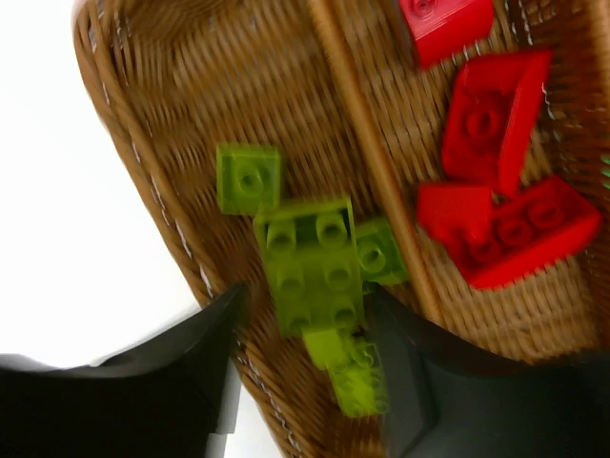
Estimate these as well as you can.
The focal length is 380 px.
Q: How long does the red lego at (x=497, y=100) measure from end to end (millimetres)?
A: About 56 mm.
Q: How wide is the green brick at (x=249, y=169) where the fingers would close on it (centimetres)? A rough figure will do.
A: About 3 cm.
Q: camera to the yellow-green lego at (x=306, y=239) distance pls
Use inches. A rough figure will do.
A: About 5 in.
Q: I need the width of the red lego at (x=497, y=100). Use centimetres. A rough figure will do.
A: About 4 cm.
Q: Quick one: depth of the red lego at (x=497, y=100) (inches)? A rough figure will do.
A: About 6 in.
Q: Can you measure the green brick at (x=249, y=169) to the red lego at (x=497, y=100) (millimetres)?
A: About 119 mm.
